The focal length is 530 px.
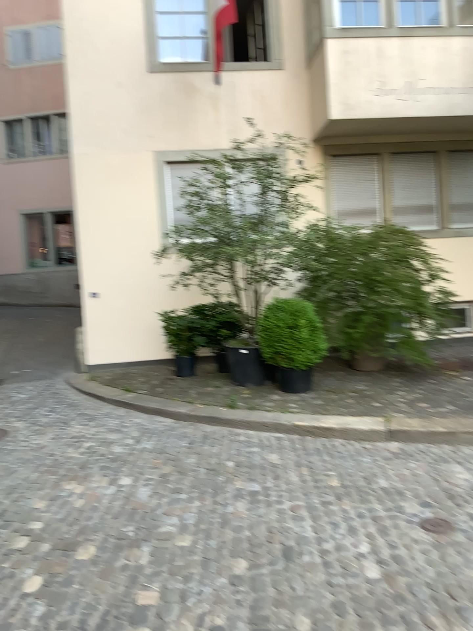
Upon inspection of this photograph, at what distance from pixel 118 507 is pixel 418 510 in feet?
6.10

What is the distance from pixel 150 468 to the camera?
13.2 feet

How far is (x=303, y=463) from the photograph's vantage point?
4.01 m

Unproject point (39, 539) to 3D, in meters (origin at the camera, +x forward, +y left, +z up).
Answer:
(3.01, 1.13, -1.29)

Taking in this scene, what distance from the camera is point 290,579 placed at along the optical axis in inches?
98.4

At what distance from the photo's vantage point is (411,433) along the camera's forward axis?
15.1 ft

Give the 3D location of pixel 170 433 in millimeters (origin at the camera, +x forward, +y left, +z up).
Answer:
(4895, 627, -1116)

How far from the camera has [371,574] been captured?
250 centimetres

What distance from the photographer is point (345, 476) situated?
147 inches

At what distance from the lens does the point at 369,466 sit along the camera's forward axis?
3908 millimetres

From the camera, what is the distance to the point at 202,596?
2412mm

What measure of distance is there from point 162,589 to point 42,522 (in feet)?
3.70

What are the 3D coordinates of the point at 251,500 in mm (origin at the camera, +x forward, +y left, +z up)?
(3379, -89, -1197)

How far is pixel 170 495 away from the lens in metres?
3.52
